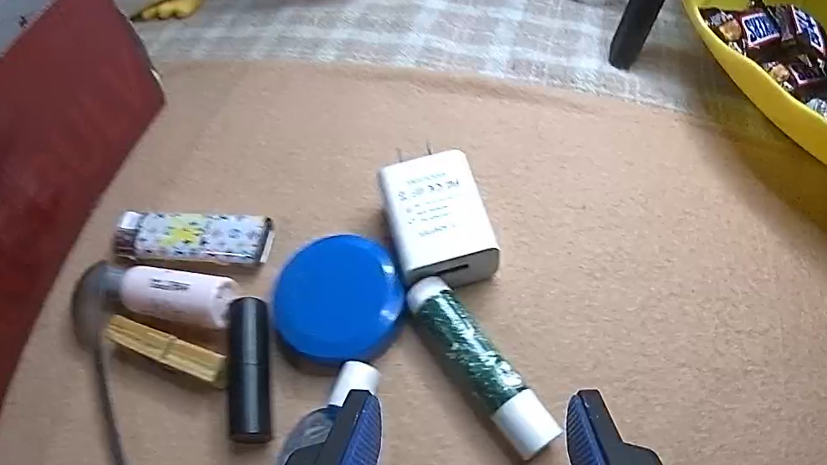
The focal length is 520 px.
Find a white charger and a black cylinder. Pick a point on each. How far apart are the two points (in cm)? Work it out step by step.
White charger: pixel (439, 215), depth ≈ 18.1 cm
Black cylinder: pixel (250, 367), depth ≈ 16.4 cm
Difference in the image plane ≈ 8.4 cm
Depth difference = 18.1 − 16.4 = 1.7 cm
Total distance = √(difference in the image plane² + depth difference²) = √(8.4² + 1.7²) = 8.6 cm
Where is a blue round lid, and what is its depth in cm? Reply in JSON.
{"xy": [340, 297], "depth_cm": 17.6}
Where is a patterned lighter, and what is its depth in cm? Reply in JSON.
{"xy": [193, 238], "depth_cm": 19.3}
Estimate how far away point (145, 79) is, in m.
0.228
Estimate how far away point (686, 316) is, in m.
0.184
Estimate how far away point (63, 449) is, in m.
0.157
